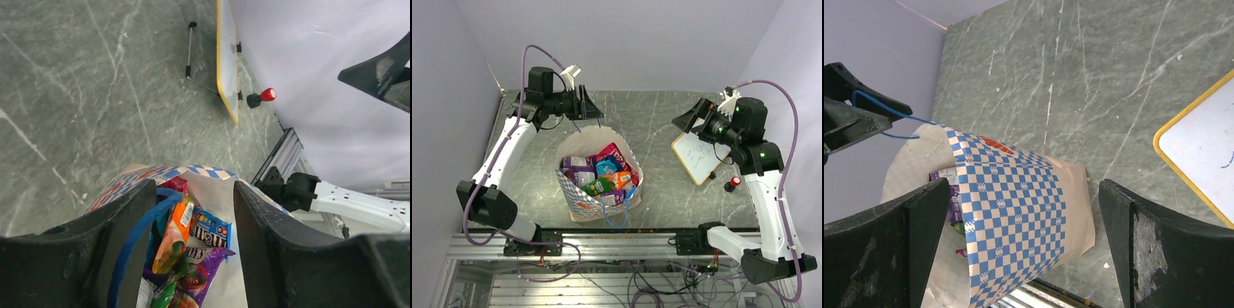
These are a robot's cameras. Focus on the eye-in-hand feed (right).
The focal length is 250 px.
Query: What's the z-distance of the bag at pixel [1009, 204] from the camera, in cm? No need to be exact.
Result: Roughly 32 centimetres.
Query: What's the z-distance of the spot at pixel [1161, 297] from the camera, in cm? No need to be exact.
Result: Roughly 8 centimetres.
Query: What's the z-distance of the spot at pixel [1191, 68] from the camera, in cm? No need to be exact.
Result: Roughly 41 centimetres.
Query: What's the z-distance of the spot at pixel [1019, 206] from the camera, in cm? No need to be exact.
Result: Roughly 33 centimetres.
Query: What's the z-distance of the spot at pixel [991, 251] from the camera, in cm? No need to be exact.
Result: Roughly 29 centimetres.
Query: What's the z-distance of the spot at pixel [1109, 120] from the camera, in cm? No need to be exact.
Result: Roughly 49 centimetres.
